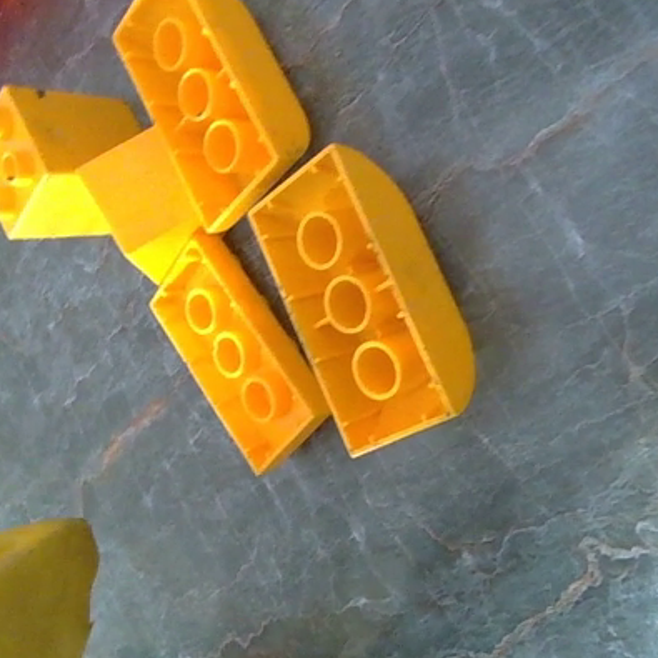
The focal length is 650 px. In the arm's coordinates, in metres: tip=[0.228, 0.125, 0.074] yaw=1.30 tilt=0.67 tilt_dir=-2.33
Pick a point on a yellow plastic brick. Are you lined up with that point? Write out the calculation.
Yellow plastic brick: at (373, 310)
Where the gripper would land if lowered vertically: (584, 430)
Gap right in the image: about -0.040 m
Gap up in the image: about 0.026 m
Image right, in the arm's axes = (cos(yaw), sin(yaw)) = (cos(1.30), sin(1.30)) = (0.267, 0.964)
Image up, in the arm's axes = (-sin(yaw), cos(yaw)) = (-0.964, 0.267)
Move = gap right * image right + gap up * image up = -0.040 * (0.267, 0.964) + 0.026 * (-0.964, 0.267) = (-0.036, -0.032) m
New position = tip + move = (0.228, 0.125) + (-0.036, -0.032) = (0.192, 0.093) m
Distance to move = sqrt((-0.036)^2 + (-0.032)^2) = 0.048 m
Lined up (within 0.02 m)? 0.048 >= 0.02, so no
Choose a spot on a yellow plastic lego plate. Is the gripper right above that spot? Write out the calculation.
Yellow plastic lego plate: at (255, 378)
Where the gripper would land if lowered vertically: (584, 430)
Gap right in the image: about -0.089 m
Gap up in the image: about 0.001 m
Image right, in the arm's axes = (cos(yaw), sin(yaw)) = (cos(1.30), sin(1.30)) = (0.267, 0.964)
Image up, in the arm's axes = (-sin(yaw), cos(yaw)) = (-0.964, 0.267)
Move = gap right * image right + gap up * image up = -0.089 * (0.267, 0.964) + 0.001 * (-0.964, 0.267) = (-0.025, -0.086) m
New position = tip + move = (0.228, 0.125) + (-0.025, -0.086) = (0.203, 0.039) m
Distance to move = sqrt((-0.025)^2 + (-0.086)^2) = 0.090 m
Lined up (within 0.02 m)? 0.090 >= 0.02, so no
